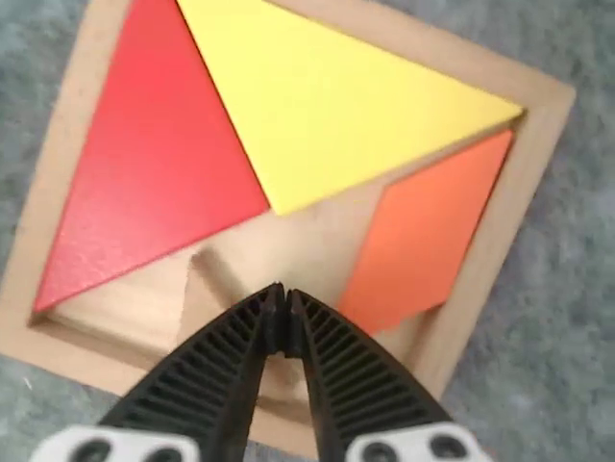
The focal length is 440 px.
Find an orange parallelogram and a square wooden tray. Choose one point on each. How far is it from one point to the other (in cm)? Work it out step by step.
Orange parallelogram: pixel (423, 241), depth ≈ 11.9 cm
Square wooden tray: pixel (538, 164), depth ≈ 11.6 cm
Offset in the image plane ≈ 3.6 cm
Depth offset = 11.9 - 11.6 = 0.3 cm
Straight-line distance = sqrt(offset in the image plane^2 + depth offset^2) = sqrt(3.6^2 + 0.3^2) = 3.6 cm
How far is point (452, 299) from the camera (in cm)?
12.2
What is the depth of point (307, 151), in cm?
11.3
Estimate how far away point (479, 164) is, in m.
0.116
